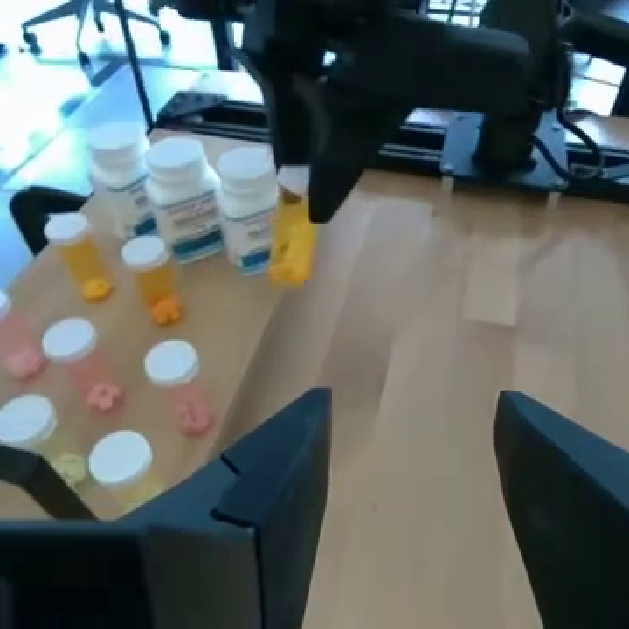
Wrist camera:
Relative to where the gripper currently aims, the white cap @ (x=121, y=456) lies 0.12 m to the left and 0.09 m down.
Measured along the approach axis, the fingertips are short of the white cap @ (x=121, y=456) by 0.13 m.
